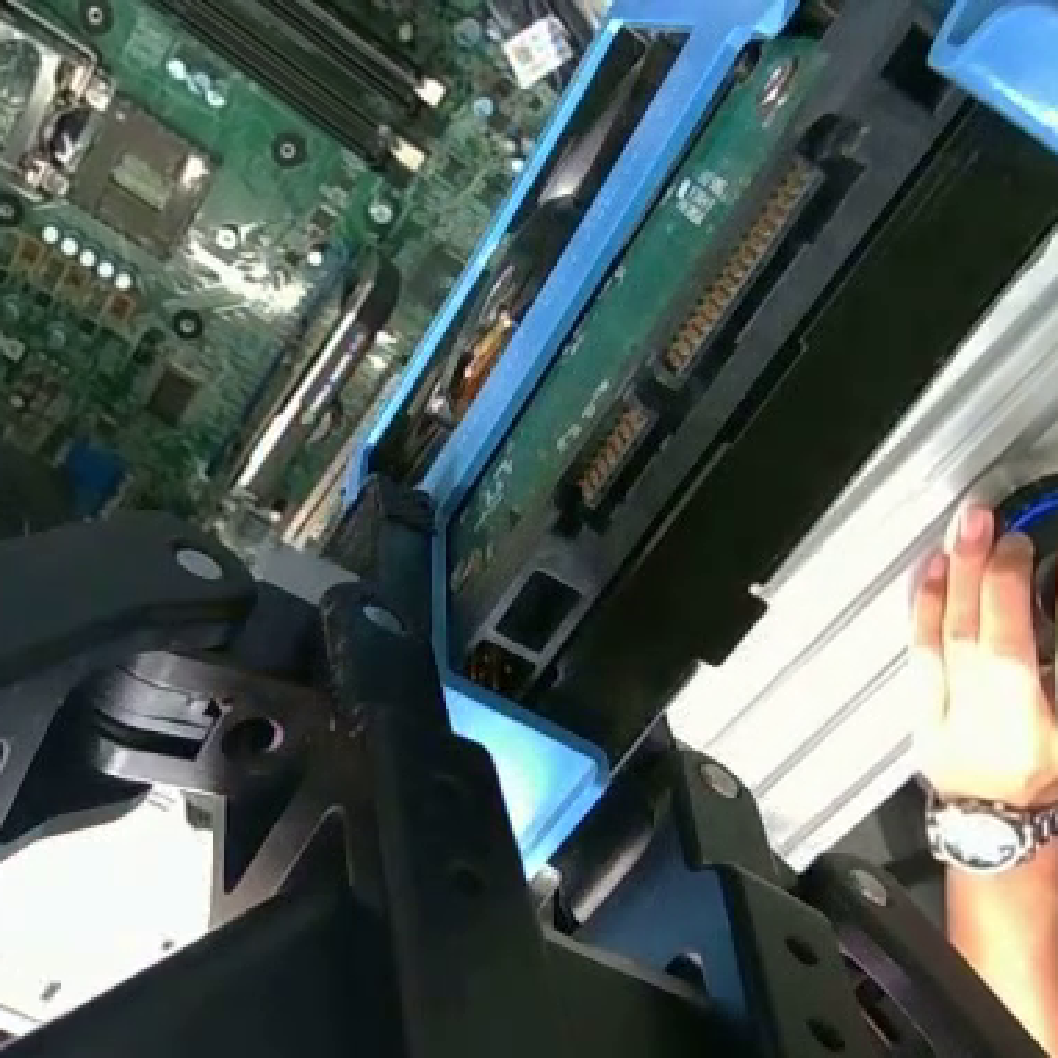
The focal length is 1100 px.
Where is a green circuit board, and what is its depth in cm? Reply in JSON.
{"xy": [580, 422], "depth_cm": 12.5}
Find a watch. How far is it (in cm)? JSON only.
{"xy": [987, 837], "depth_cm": 52.9}
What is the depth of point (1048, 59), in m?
0.09
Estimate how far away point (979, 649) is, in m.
0.45
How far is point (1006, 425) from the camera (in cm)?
45.9
